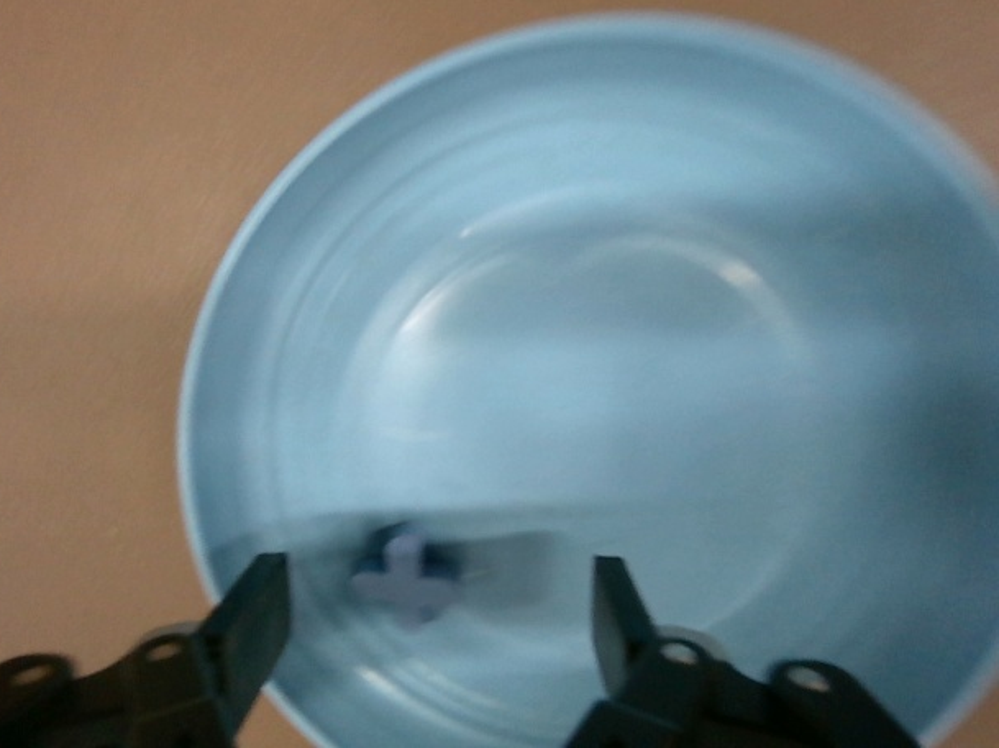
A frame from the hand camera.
Between the small blue letter at (x=409, y=565) and the blue plate at (x=607, y=256), my fingertips are closest to the small blue letter.
